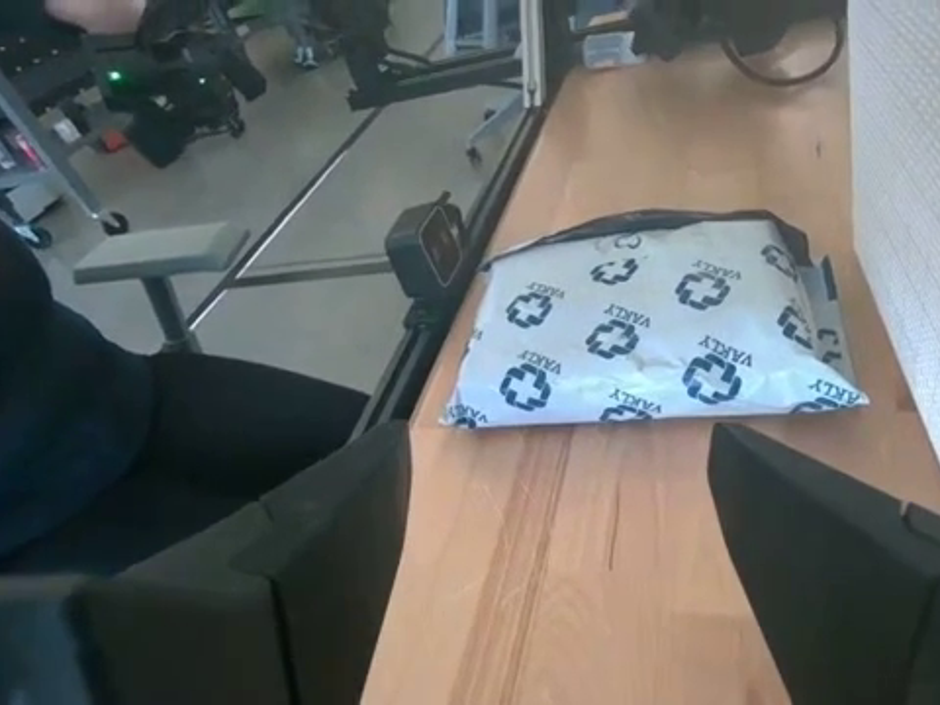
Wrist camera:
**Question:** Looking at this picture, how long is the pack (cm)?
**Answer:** 18.4 centimetres.

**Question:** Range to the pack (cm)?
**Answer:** 28.3 centimetres.

